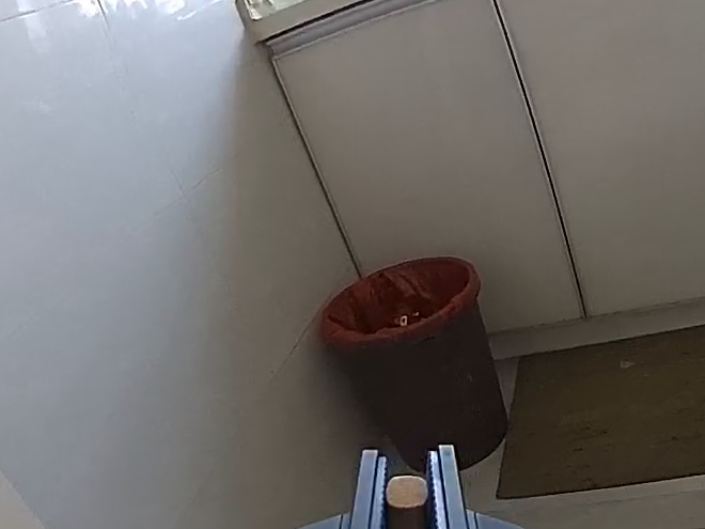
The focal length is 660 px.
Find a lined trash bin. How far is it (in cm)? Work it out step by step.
Location: (447, 393)
Edges: (350, 381), (491, 353)
Span in the image = √((491 - 350)² + (381 - 353)²) = 144 px
Actual span ≈ 22.8 cm
Distance = focal length × actual span / span in the image = 660 × 22.8 / 144 = 104.5 cm
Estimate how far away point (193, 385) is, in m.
0.80
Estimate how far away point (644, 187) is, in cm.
103.6
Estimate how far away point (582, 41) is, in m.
0.93
